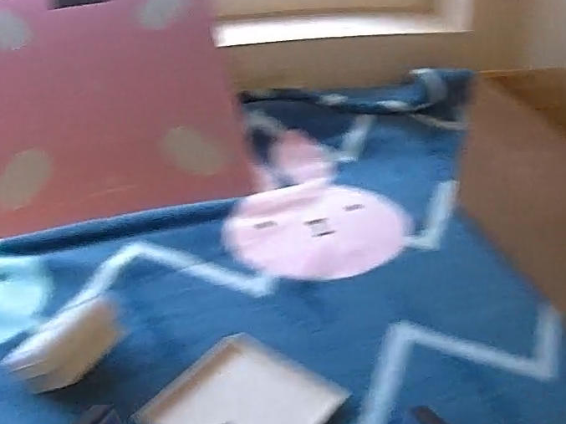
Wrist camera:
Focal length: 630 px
Turn this picture through a half turn: is the small tan block at (x=67, y=354) then on the right or left of it? right
Suppose a robot must pull the small tan block at (x=67, y=354), not push it, so it lines up with the image centre. Which side of the small tan block at (x=67, y=354) should the gripper hold, left or right? right
If the image is split into two equal columns numbered 0 and 1 from the right, which holds the pink bathroom scale at (x=98, y=103), column 1 or column 0? column 1
If the gripper is at the image centre, which way, left or right, must it move in the image to get away from the pink bathroom scale at (x=98, y=103)? right
